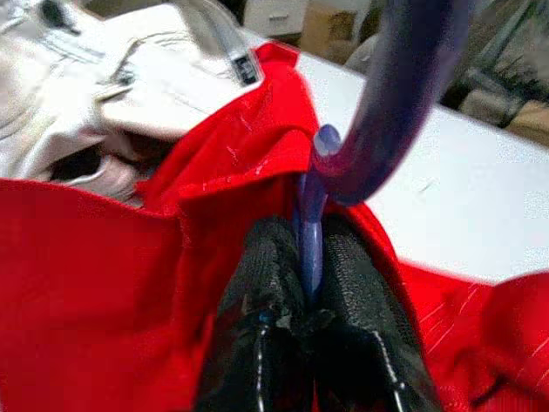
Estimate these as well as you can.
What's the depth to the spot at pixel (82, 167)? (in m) Close to 0.232 metres.
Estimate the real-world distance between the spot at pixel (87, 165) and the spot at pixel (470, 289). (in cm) My estimate is 26.8 centimetres.
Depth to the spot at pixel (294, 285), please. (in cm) Maybe 6.4 centimetres.
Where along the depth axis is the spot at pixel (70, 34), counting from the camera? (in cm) Around 23.1 centimetres.
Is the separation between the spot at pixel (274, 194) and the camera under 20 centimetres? yes
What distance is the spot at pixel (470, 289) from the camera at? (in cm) Around 23.7 centimetres.
